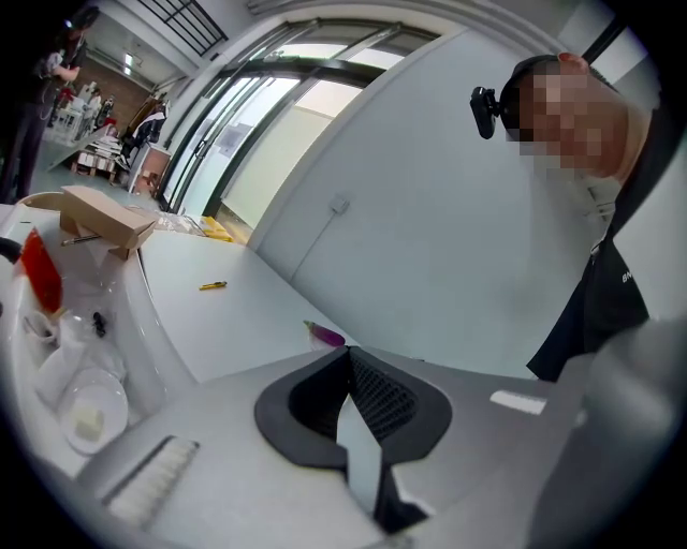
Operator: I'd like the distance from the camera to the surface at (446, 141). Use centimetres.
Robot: roughly 69.9 centimetres
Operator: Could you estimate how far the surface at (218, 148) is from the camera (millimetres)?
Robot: roughly 1332 millimetres
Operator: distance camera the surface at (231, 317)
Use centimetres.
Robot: roughly 41.3 centimetres
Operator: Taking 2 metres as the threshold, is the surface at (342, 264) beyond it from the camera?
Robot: no
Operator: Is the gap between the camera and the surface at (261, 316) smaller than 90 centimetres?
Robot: yes
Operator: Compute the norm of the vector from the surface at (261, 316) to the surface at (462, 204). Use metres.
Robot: roughly 1.071 metres
